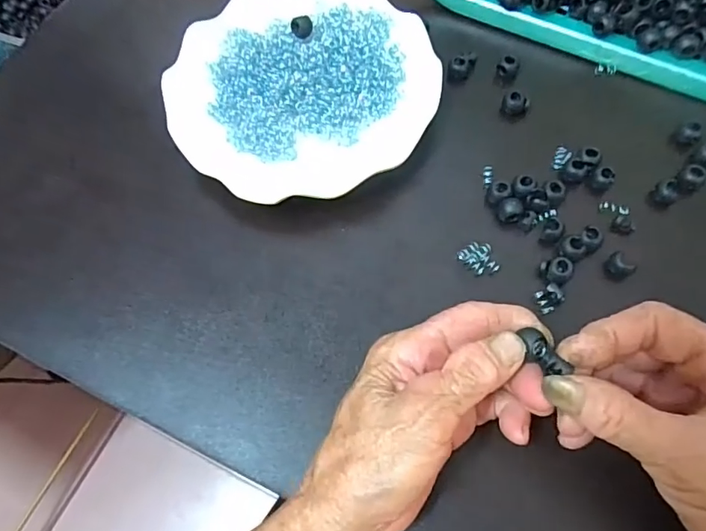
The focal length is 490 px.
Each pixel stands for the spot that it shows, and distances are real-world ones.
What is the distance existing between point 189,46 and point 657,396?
0.362 meters

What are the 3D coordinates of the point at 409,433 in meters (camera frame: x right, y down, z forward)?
(0.023, 0.068, 0.200)

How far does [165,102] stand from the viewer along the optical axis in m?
0.339

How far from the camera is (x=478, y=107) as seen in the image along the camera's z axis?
36.0cm

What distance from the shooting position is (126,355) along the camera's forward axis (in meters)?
0.293

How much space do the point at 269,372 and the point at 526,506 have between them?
0.158m

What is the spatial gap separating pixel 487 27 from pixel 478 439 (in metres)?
0.299

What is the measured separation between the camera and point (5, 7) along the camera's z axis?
0.655 metres

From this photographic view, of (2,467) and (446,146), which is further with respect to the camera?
(2,467)

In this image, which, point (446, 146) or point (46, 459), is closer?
point (446, 146)

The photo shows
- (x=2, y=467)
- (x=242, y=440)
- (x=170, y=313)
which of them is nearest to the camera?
(x=242, y=440)

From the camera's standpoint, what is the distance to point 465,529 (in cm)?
25.6

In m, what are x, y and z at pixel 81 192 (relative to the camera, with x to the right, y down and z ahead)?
(-0.194, -0.052, 0.355)

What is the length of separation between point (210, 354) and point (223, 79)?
0.195 m

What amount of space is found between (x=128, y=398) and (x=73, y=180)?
0.573 feet

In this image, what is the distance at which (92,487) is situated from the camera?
924mm

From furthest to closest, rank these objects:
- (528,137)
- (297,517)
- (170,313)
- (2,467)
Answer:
(2,467) > (528,137) > (170,313) > (297,517)

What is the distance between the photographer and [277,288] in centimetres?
30.6

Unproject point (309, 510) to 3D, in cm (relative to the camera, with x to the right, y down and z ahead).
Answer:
(-1.9, 10.4, 21.0)

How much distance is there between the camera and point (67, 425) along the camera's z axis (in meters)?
1.130

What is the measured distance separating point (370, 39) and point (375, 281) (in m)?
0.181

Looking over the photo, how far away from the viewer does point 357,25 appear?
0.363 m
